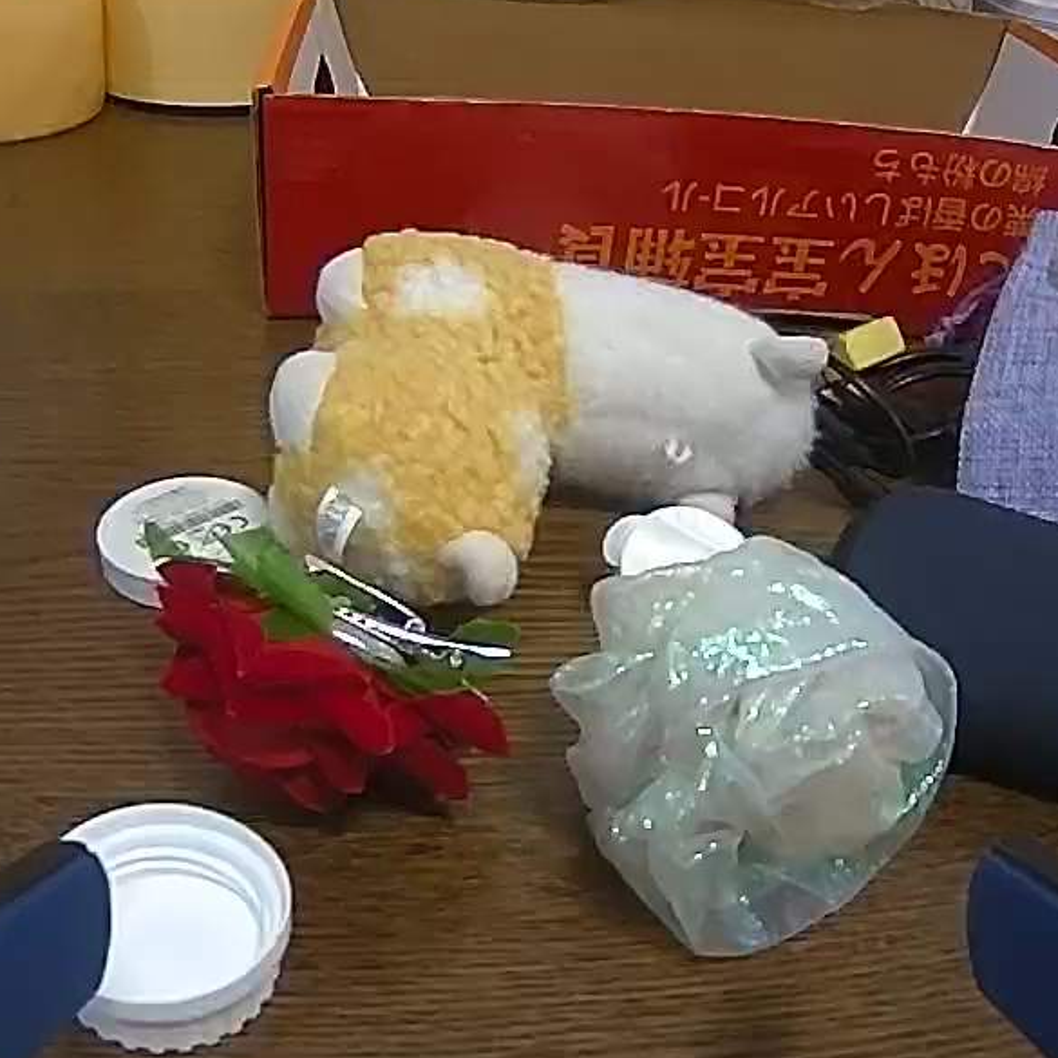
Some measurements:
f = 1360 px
If the robot pushed the plush toy sideways toward the white lid, would it push to the right or left, as seen by the camera?
left
If the white lid were pushed sideways toward the image's middle, would it go left or right?
right
Starting a slow upward pan at the bottom of the picture, which would a viewer see before the other: the red fabric flower near column 315, row 695 or the white lid?
the white lid
If I flick the open red cardboard box near column 731, row 199 sideways toward whichever left-or-right border of the image is farthest, does it go right or left?
left
If the photo is trimmed a little at a time from the top, which of the red fabric flower near column 315, row 695 or the white lid gets cut off first?
the red fabric flower
